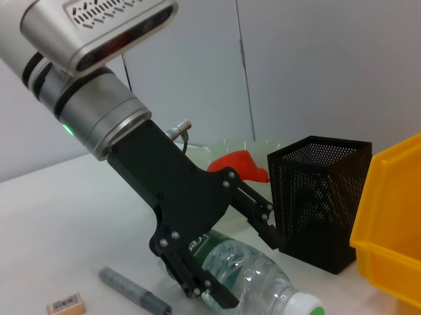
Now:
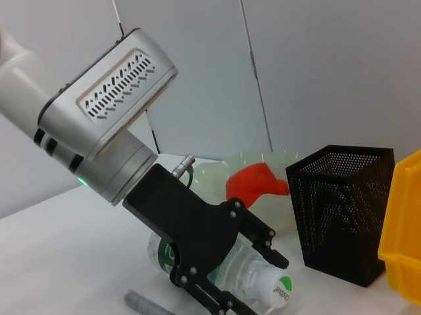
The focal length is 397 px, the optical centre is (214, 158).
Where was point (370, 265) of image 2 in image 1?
[341, 254]
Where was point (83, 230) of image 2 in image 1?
[61, 207]
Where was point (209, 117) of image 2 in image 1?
[194, 103]
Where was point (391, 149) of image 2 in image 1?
[370, 143]
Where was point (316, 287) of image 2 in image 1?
[288, 272]
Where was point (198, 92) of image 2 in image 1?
[185, 77]
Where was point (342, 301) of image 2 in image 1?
[312, 286]
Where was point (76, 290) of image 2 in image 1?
[51, 265]
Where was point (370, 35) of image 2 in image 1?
[358, 31]
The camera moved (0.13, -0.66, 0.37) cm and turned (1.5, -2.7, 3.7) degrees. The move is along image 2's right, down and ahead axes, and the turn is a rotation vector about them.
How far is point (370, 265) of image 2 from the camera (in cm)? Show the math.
Same point in image 1: (341, 254)
Lens distortion: small
Without the rotation = (341, 254) rotated by (-1.5, 2.7, -3.7) degrees = (369, 258)
Shift in y = 258 − 265 = -7 px, too small to triangulate
Depth by eye ≈ 35.6 cm
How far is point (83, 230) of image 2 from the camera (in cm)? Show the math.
Same point in image 1: (61, 207)
Lens distortion: small
Without the rotation = (61, 207) rotated by (-1.5, 2.7, -3.7) degrees = (85, 226)
Shift in y = 226 − 230 = -4 px, too small to triangulate
Depth by eye ≈ 65.6 cm
